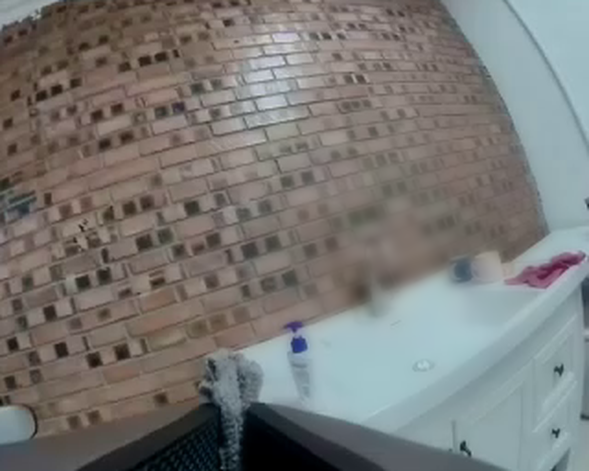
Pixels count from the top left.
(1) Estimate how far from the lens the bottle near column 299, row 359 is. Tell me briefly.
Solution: 46cm.
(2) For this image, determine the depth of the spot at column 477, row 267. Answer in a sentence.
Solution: I'd say 89cm.
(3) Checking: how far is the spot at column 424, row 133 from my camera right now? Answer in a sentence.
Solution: The camera is 113cm from the spot at column 424, row 133.
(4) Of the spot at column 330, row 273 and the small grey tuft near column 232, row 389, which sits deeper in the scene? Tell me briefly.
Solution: Looks like the spot at column 330, row 273.
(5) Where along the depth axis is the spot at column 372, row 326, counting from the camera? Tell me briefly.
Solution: 82cm from the camera.
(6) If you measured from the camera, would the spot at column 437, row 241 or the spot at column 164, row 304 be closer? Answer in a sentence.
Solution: The spot at column 164, row 304 is nearer the lens.
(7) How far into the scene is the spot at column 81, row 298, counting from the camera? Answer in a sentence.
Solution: Its depth is about 66cm.
